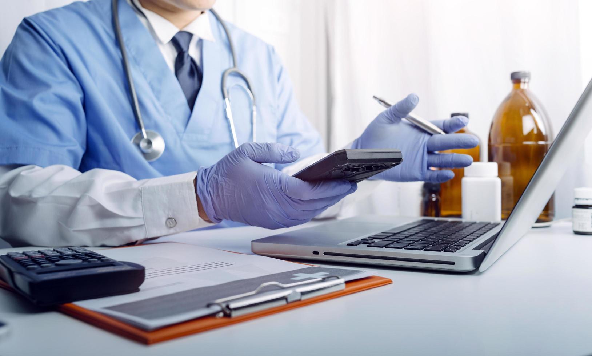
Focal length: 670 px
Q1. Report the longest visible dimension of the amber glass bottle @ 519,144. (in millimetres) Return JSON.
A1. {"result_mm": 214}

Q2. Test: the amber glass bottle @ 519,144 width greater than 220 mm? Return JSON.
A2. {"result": false}

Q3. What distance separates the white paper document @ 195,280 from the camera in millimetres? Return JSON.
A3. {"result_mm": 553}

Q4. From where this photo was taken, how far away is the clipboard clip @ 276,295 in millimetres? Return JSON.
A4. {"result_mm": 504}

